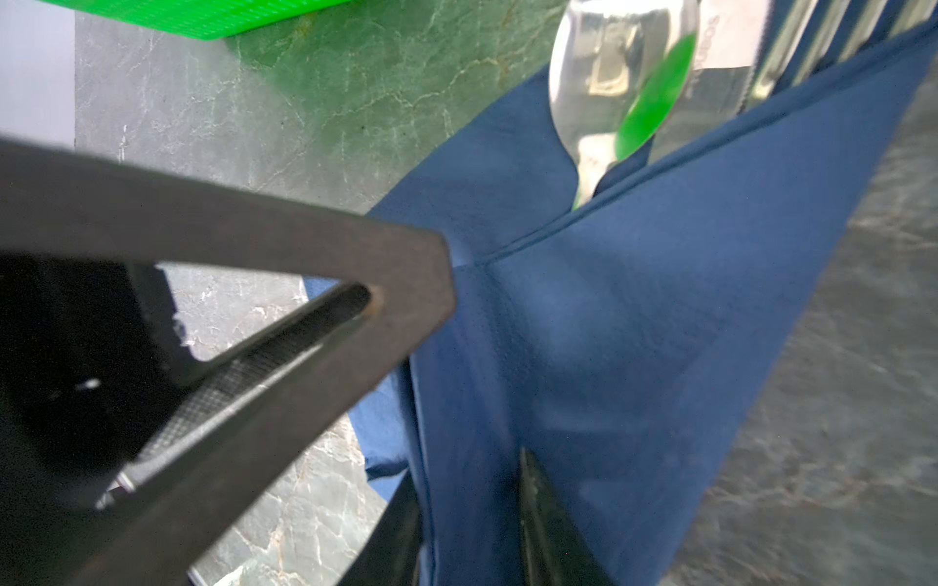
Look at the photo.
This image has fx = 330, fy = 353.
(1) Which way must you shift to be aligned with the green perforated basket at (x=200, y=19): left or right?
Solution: Left, that's it.
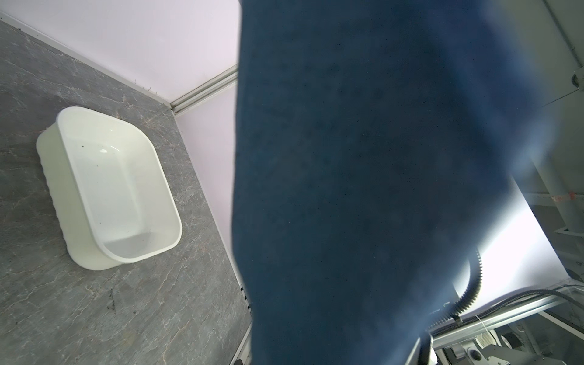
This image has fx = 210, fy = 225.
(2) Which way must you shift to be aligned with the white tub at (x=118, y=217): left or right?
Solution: Left, that's it.
